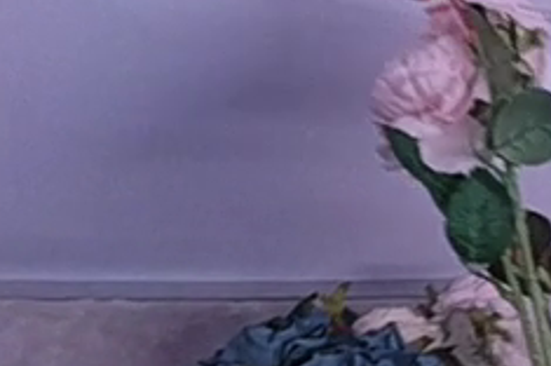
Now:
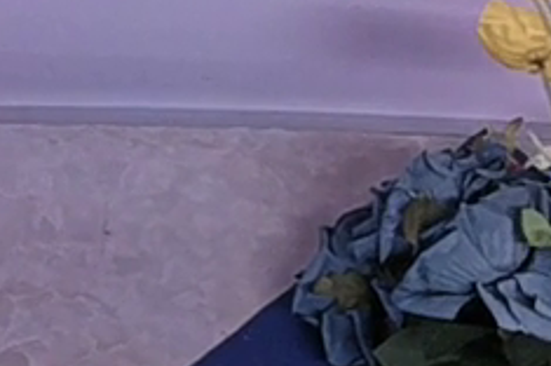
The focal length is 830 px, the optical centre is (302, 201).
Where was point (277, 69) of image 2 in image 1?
[119, 243]
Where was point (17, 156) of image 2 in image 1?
out of view
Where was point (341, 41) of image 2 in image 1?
[177, 215]
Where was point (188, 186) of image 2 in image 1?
[38, 356]
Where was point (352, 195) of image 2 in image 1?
[190, 363]
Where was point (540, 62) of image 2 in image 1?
moved
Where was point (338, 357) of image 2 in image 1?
out of view
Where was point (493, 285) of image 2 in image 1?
out of view
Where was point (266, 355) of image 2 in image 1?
out of view
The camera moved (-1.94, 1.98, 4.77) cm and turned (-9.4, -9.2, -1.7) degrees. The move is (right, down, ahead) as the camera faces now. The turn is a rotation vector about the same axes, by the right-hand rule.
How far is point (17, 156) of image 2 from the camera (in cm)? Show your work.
Match in image 1: out of view, so can't triangulate
Estimated depth ≈ 50.9 cm
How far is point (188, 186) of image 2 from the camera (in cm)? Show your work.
Match in image 1: (38, 356)
Lens distortion: too large to triangulate
Estimated depth ≈ 52.2 cm
